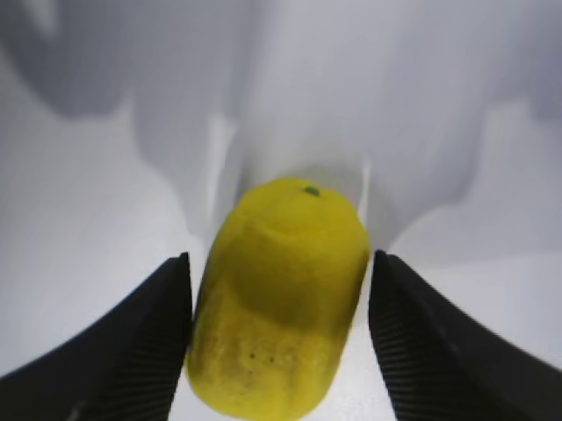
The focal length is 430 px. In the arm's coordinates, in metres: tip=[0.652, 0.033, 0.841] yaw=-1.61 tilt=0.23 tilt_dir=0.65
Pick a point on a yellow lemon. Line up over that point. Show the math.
Yellow lemon: pixel (277, 299)
Where the gripper would land: (278, 284)
Gap right in the picture: about 0.002 m
Gap up in the picture: about 0.004 m
Picture right, in the arm's axes = (cos(yaw), sin(yaw)) = (cos(-1.61), sin(-1.61)) = (-0.039, -0.999)
Picture up, in the arm's axes = (-sin(yaw), cos(yaw)) = (0.999, -0.039)
Move = gap right * picture right + gap up * picture up = 0.002 * (-0.039, -0.999) + 0.004 * (0.999, -0.039) = (0.004, -0.002) m
Goal = tip + move = (0.652, 0.033) + (0.004, -0.002) = (0.656, 0.031) m
Length of the move = sqrt(0.004^2 + (-0.002)^2) = 0.004 m
Lined up already (within 0.02 m)? 0.004 < 0.02, so yes
